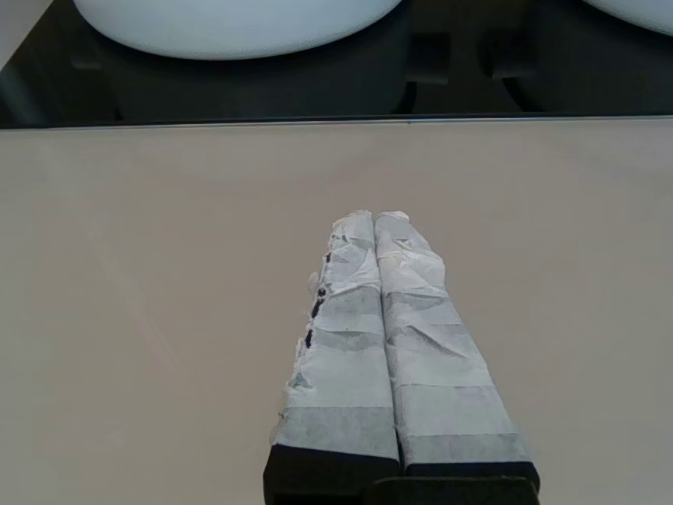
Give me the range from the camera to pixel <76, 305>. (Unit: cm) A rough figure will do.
27 centimeters
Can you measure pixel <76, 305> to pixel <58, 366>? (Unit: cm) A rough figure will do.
4 centimeters
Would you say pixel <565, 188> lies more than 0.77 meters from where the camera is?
no
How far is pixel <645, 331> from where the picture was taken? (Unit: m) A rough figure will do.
0.25 meters
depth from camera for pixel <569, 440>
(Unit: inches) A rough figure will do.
9 inches
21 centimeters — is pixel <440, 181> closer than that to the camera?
no
